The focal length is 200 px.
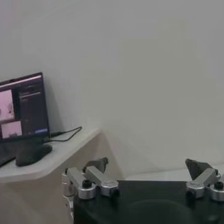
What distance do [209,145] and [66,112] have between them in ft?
1.861

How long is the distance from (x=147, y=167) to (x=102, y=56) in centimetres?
44.8

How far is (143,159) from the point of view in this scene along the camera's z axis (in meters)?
0.759

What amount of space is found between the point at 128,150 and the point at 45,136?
323mm

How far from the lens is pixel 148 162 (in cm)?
75.4

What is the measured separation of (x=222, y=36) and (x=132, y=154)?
0.517 m

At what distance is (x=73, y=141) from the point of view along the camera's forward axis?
26.93 inches

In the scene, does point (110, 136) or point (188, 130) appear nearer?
point (188, 130)

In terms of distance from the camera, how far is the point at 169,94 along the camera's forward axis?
69.2 centimetres

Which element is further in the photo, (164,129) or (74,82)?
(74,82)

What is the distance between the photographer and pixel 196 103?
0.664 metres

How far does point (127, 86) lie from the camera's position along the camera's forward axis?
741mm

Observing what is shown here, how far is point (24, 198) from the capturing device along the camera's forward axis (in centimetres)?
98.9

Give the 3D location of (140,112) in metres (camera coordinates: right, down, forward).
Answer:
(0.106, 0.001, 0.737)

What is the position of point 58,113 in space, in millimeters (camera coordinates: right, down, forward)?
(-214, 7, 856)

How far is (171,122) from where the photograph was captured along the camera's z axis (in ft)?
2.304

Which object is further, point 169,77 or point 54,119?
point 54,119
